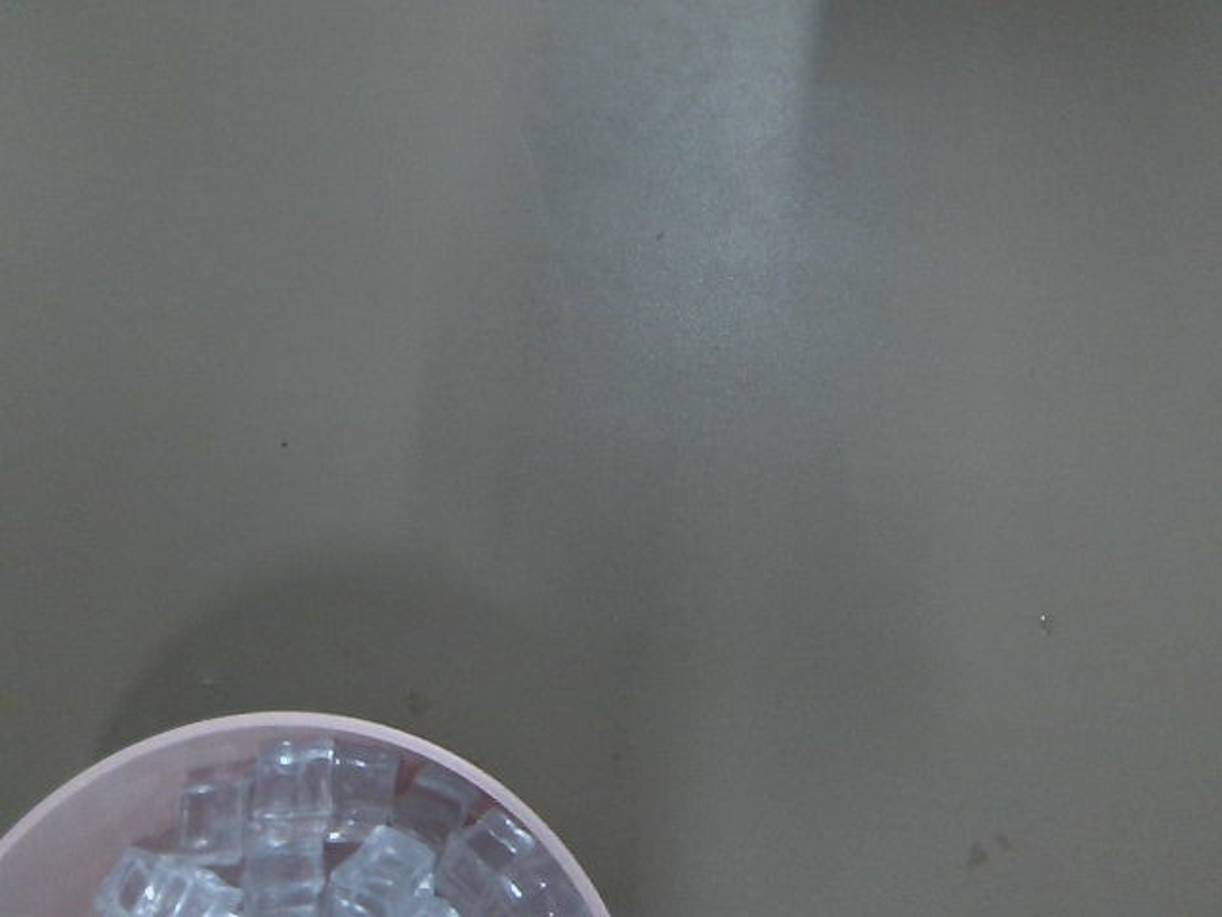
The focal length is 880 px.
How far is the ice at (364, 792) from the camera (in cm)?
26.8
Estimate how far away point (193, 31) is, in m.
0.394
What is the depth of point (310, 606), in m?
0.340
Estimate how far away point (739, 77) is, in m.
0.382
